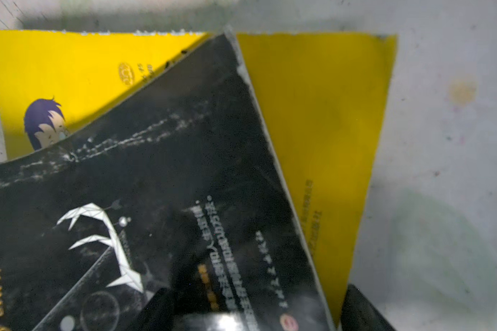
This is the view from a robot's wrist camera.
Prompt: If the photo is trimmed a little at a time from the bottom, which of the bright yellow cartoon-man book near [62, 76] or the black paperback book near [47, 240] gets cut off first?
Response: the black paperback book

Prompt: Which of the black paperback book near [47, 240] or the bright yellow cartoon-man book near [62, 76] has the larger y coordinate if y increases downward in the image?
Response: the black paperback book

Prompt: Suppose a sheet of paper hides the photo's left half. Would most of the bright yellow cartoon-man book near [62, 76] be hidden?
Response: yes

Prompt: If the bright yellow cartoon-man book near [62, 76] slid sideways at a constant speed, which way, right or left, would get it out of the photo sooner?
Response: left

